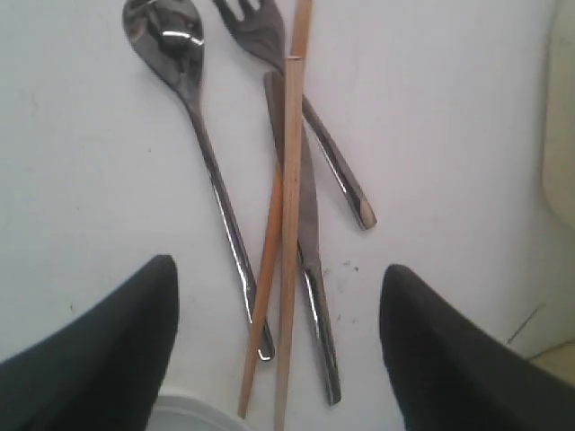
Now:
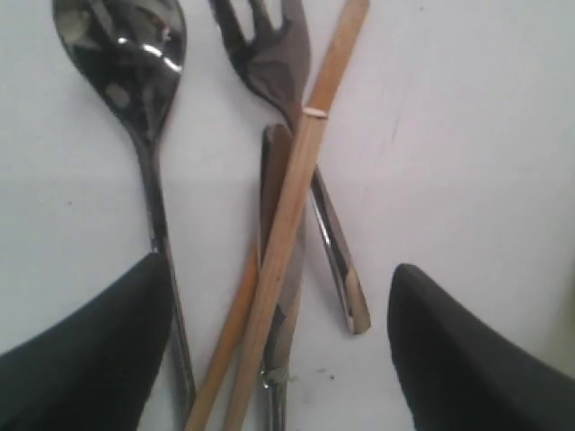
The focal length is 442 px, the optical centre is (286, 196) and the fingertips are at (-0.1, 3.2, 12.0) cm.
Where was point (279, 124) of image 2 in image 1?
[273, 71]
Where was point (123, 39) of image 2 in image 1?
[166, 32]
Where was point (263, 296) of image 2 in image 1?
[288, 194]
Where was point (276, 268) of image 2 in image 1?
[292, 172]
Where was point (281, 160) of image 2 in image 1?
[280, 97]
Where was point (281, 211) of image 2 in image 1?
[287, 131]
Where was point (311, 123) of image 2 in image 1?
[292, 64]
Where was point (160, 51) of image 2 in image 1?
[188, 34]
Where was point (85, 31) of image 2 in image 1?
[145, 30]
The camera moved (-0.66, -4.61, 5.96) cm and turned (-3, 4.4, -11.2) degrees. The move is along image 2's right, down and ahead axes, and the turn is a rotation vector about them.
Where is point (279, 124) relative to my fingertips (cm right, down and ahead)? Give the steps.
Match in image 1: (273, 71)
Lens distortion: small
Corrected for the turn = (273, 71) rotated by (3, -4.4, 11.2) degrees = (266, 42)
Shift in y = 42 - 124 = -82 px
Pixels from centre = 42 - 196 = -154 px
Depth = (focal length * move down - pixels from centre * move ahead) / shift = (442 * (-4.61) - (-154) * 5.96) / (-82) = (-2037.62 - (-917.84)) / (-82) = -1119.78 / (-82) = 13.7 cm
Right of the camera = (x - centre x) * depth / focal length = (279 - 286) * 13.7 / 442 = -0.2 cm
Down from the camera = (y - centre y) * depth / focal length = (124 - 196) * 13.7 / 442 = -2.2 cm
Offset = (right, down, depth) - fingertips = (-0.2, -2.2, 13.7) - (-0.1, 3.2, 12.0) = (-0.1, -5.4, 1.7) cm
Would closing now pinch that exact spot? no
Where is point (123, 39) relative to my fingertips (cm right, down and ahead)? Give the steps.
Match in image 1: (166, 32)
Lens distortion: small
Corrected for the turn = (166, 32) rotated by (3, -4.4, 11.2) degrees = (164, -23)
Shift in y = -23 - 39 = -62 px
Pixels from centre = -23 - 196 = -219 px
Depth = (focal length * move down - pixels from centre * move ahead) / shift = (442 * (-4.61) - (-219) * 5.96) / (-62) = (-2037.62 - (-1305.24)) / (-62) = -732.38 / (-62) = 11.8 cm
Right of the camera = (x - centre x) * depth / focal length = (123 - 286) * 11.8 / 442 = -4.4 cm
Down from the camera = (y - centre y) * depth / focal length = (39 - 196) * 11.8 / 442 = -4.2 cm
Offset = (right, down, depth) - fingertips = (-4.4, -4.2, 11.8) - (-0.1, 3.2, 12.0) = (-4.3, -7.4, -0.2) cm
Would closing now pinch that exact spot? no
